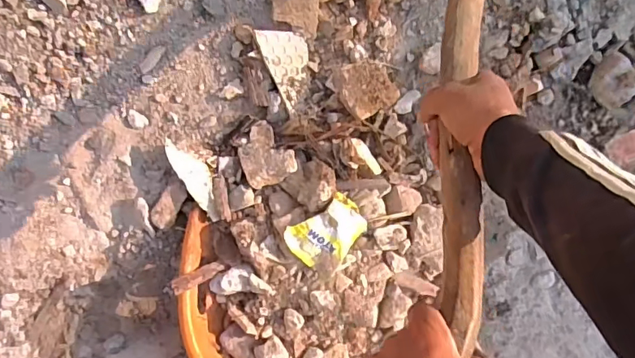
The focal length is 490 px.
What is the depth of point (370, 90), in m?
0.74
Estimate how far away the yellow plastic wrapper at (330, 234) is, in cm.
73.5
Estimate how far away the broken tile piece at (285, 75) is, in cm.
77.3
